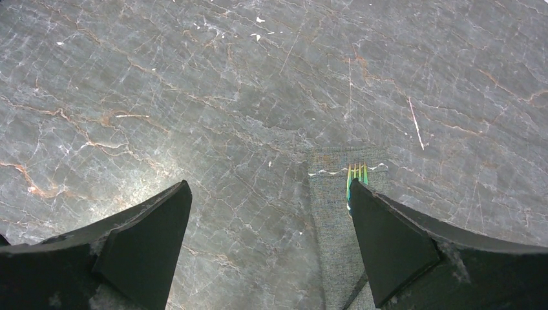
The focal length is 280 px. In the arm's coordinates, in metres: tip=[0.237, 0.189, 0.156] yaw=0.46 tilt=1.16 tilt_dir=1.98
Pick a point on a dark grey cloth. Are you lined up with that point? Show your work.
Dark grey cloth: at (329, 159)
Spot straight below the gripper: (252, 209)
Gap right in the picture ≈ 0.075 m
Gap up in the picture ≈ 0.048 m
Picture right, in the arm's axes = (cos(yaw), sin(yaw)) = (cos(0.46), sin(0.46)) = (0.896, 0.444)
Picture up, in the arm's axes = (-sin(yaw), cos(yaw)) = (-0.444, 0.896)
Move = gap right × picture right + gap up × picture up = 0.075 × (0.896, 0.444) + 0.048 × (-0.444, 0.896) = (0.046, 0.076) m
New position = tip + move = (0.237, 0.189) + (0.046, 0.076) = (0.283, 0.265) m
Distance to move = √(0.046² + 0.076²) = 0.089 m
Lined up (within 0.02 m)? 0.089 ≥ 0.02, so no
